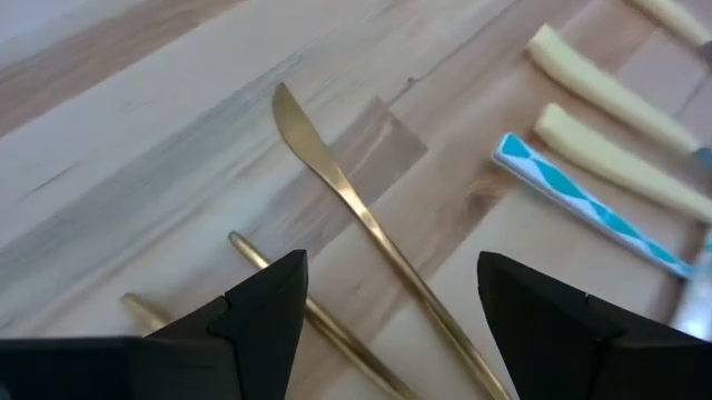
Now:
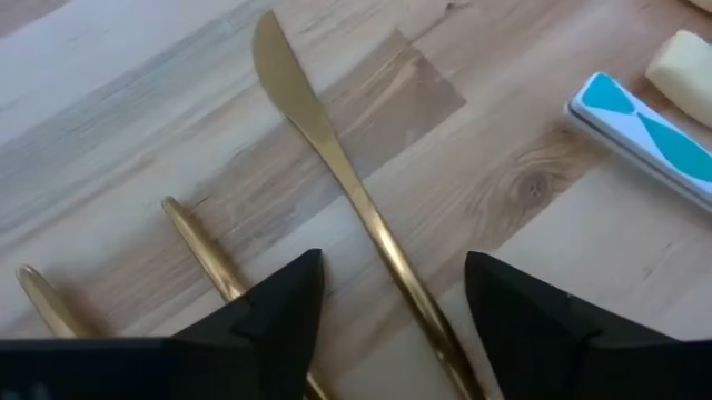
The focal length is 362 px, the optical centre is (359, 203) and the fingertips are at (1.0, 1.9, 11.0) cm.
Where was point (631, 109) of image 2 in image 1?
[528, 155]
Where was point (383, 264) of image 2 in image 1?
[388, 263]
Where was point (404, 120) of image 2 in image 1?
[390, 163]
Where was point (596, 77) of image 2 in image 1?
[508, 136]
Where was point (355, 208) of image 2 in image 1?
[365, 227]
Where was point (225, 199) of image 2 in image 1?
[272, 228]
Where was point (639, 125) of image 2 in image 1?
[533, 165]
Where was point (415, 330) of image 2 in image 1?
[414, 305]
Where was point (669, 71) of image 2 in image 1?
[547, 130]
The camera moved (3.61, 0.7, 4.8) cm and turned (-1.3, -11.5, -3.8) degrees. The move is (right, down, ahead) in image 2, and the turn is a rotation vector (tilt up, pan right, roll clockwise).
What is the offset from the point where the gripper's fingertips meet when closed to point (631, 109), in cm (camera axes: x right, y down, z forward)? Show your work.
Same point in image 1: (528, 155)
Lens distortion: small
Without the rotation = (528, 155) rotated by (1.3, 11.5, 3.8) degrees = (632, 155)
Parallax in y = 155 - 109 = 46 px
Pixels from centre = 155 - 203 = -48 px
Depth = (focal length × move down - pixels from centre × move ahead) / parallax = (362 × 0.7 - (-48) × 4.8) / 46 = (253.4 - (-230.4)) / 46 = 483.8 / 46 = 10.5 cm
Right of the camera = (x - centre x) × depth / focal length = (631 - 359) × 10.5 / 362 = 7.9 cm
Down from the camera = (y - centre y) × depth / focal length = (109 - 203) × 10.5 / 362 = -2.7 cm
From the fingertips = (right, down, depth) - fingertips = (7.9, -2.7, 10.5) - (1.0, 1.9, 11.0) = (6.9, -4.6, -0.5) cm
Between the fingers? no
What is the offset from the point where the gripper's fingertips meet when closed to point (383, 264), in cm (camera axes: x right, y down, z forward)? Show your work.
Same point in image 1: (388, 263)
Lens distortion: small
Without the rotation = (388, 263) rotated by (1.3, 11.5, 3.8) degrees = (459, 261)
Parallax in x = 459 - 383 = 76 px
Pixels from centre = 459 - 359 = 100 px
Depth = (focal length × move right - pixels from centre × move ahead) / parallax = (362 × 3.61 - 100 × 4.8) / 76 = (1306.82 - 480) / 76 = 826.82 / 76 = 10.9 cm
Right of the camera = (x - centre x) × depth / focal length = (383 - 359) × 10.9 / 362 = 0.7 cm
Down from the camera = (y - centre y) × depth / focal length = (264 - 203) × 10.9 / 362 = 1.8 cm
From the fingertips = (right, down, depth) - fingertips = (0.7, 1.8, 10.9) - (1.0, 1.9, 11.0) = (-0.3, -0.1, -0.1) cm
Between the fingers? yes
